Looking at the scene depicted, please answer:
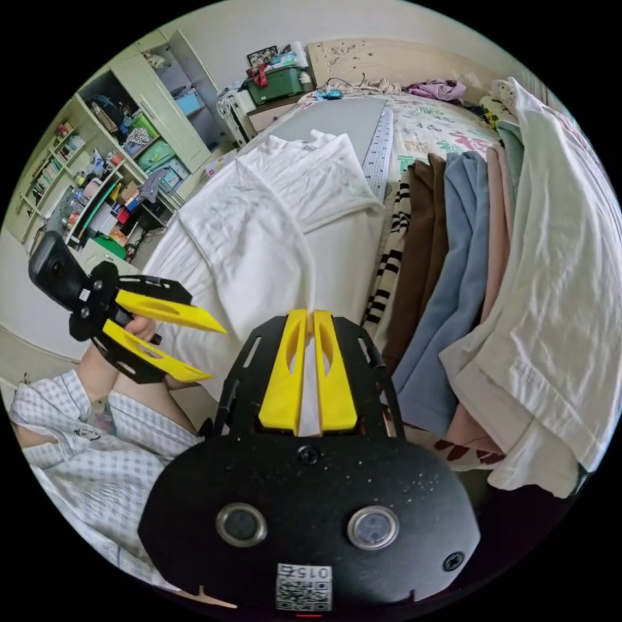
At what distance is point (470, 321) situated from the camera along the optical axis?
141mm

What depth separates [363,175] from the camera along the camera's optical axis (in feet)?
0.97

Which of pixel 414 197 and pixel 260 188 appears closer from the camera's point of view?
pixel 414 197

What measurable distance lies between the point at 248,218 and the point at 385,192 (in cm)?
28.3

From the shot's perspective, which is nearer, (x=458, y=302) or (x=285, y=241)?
(x=458, y=302)

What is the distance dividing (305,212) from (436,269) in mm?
237

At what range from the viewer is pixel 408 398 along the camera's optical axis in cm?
16.9

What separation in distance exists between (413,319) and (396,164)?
39.5 centimetres

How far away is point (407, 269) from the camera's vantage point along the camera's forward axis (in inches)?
8.82

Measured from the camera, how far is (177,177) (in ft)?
5.05

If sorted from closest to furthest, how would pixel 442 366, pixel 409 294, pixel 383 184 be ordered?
pixel 442 366
pixel 409 294
pixel 383 184

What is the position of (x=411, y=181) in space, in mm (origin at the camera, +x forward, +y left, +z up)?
(247, -183, 247)

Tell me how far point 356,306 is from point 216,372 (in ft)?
0.76

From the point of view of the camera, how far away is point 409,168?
0.26 meters

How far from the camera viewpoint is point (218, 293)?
0.926 ft

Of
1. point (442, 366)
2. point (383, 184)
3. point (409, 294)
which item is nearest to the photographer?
point (442, 366)

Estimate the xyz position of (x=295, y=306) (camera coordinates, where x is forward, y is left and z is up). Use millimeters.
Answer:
(246, 21, 15)

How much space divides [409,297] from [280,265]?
0.624ft

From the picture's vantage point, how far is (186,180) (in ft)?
5.30

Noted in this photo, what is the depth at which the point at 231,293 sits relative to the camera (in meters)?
0.28

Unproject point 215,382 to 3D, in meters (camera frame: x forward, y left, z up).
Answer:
(0.256, 0.150, -0.103)

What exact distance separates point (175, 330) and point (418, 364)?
15.46 inches

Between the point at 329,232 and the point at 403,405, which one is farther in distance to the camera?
the point at 329,232
